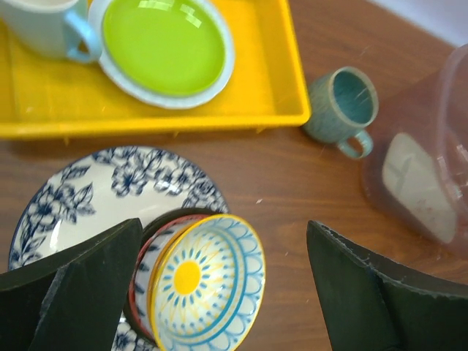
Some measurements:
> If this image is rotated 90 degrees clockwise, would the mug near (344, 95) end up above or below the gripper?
Below.
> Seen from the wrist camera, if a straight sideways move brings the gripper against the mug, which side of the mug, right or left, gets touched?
Left.
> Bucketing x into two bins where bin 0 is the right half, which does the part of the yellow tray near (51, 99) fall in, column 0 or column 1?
Column 1.
